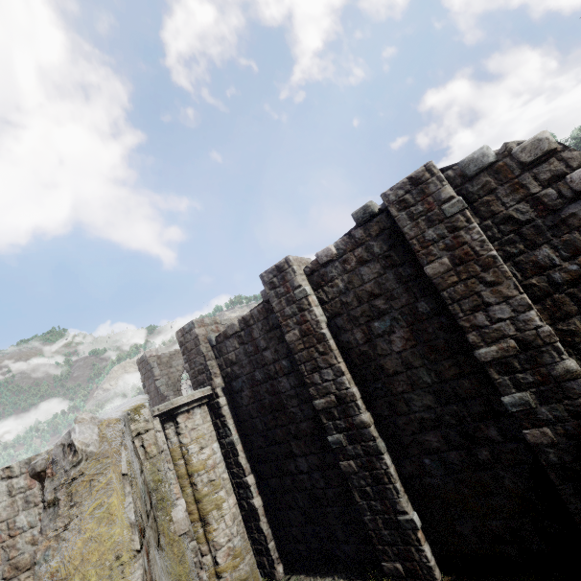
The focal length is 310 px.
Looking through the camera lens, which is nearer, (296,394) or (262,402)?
(296,394)

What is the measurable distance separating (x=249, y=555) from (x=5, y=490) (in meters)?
6.79

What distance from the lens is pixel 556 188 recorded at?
19.4 ft

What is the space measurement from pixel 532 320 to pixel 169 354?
70.7 ft

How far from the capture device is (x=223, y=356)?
11215 mm

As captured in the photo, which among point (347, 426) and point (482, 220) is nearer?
point (482, 220)

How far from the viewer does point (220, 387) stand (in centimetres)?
1104

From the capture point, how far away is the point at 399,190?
7132 millimetres

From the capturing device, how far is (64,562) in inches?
90.0

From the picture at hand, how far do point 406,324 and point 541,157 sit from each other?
4.30 meters

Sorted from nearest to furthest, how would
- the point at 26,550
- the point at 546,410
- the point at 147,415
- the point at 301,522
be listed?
1. the point at 147,415
2. the point at 546,410
3. the point at 26,550
4. the point at 301,522

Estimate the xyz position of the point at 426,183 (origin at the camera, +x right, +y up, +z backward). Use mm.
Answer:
(3007, 2375, -6808)

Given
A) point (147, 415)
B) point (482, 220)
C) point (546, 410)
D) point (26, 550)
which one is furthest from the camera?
point (26, 550)

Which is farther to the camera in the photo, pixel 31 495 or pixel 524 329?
pixel 31 495

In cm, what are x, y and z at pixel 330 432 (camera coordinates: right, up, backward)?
(105, -382, -832)

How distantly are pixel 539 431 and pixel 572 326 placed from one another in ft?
6.79

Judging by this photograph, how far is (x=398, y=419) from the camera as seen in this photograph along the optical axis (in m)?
7.69

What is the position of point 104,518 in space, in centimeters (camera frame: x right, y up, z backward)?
(-152, -186, -253)

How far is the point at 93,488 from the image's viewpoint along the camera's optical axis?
8.94ft

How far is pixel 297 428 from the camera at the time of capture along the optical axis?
30.9 feet

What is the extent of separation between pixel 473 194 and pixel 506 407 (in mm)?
4430

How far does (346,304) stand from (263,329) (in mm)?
3097

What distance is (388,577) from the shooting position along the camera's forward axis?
7507 millimetres
